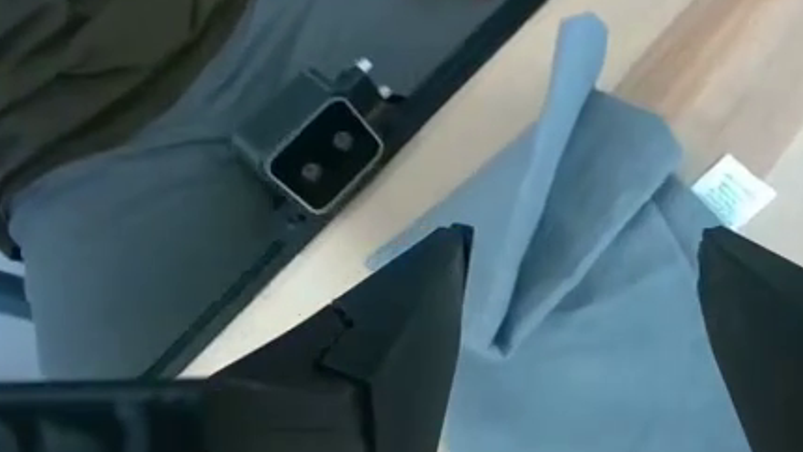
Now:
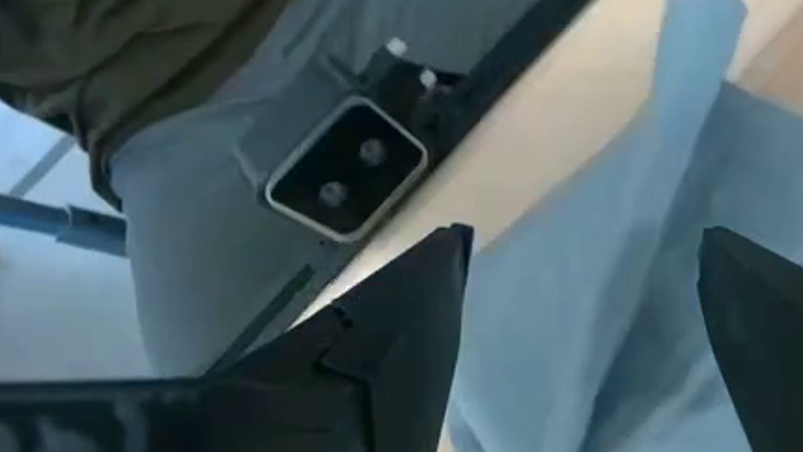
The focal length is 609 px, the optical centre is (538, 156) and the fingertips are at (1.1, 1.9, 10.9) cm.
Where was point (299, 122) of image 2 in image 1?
[293, 112]
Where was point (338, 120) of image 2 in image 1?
[322, 113]
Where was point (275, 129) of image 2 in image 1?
[273, 117]
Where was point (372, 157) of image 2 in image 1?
[343, 145]
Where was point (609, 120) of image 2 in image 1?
[516, 125]
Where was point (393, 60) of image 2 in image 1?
[362, 74]
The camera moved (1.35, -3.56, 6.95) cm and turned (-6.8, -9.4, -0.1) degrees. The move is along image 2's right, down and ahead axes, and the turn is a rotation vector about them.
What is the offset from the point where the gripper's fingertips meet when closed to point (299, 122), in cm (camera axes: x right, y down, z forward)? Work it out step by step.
In image 1: (293, 112)
Lens distortion: small
Without the rotation = (293, 112) rotated by (6.8, 9.4, 0.1) degrees = (400, 42)
Shift in x = 400 - 299 = 101 px
Pixels from centre = 400 - 538 = -138 px
Depth = (focal length * move right - pixels from centre * move ahead) / shift = (609 * 1.35 - (-138) * 6.95) / 101 = (822.15 - (-959.1)) / 101 = 1781.25 / 101 = 17.6 cm
Right of the camera = (x - centre x) * depth / focal length = (299 - 538) * 17.6 / 609 = -6.9 cm
Down from the camera = (y - centre y) * depth / focal length = (122 - 156) * 17.6 / 609 = -1.0 cm
From the fingertips = (right, down, depth) - fingertips = (-6.9, -1.0, 17.6) - (1.1, 1.9, 10.9) = (-8.0, -2.9, 6.7) cm
Between the fingers? no
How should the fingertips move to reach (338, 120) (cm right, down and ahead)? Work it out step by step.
In image 1: (322, 113)
Lens distortion: small
Without the rotation = (322, 113) rotated by (6.8, 9.4, 0.1) degrees = (427, 42)
Shift in x = 427 - 338 = 89 px
Pixels from centre = 427 - 538 = -111 px
Depth = (focal length * move right - pixels from centre * move ahead) / shift = (609 * 1.35 - (-111) * 6.95) / 89 = (822.15 - (-771.45)) / 89 = 1593.6 / 89 = 17.9 cm
Right of the camera = (x - centre x) * depth / focal length = (338 - 538) * 17.9 / 609 = -5.9 cm
Down from the camera = (y - centre y) * depth / focal length = (120 - 156) * 17.9 / 609 = -1.1 cm
From the fingertips = (right, down, depth) - fingertips = (-5.9, -1.1, 17.9) - (1.1, 1.9, 10.9) = (-7.0, -3.0, 7.0) cm
Between the fingers? no
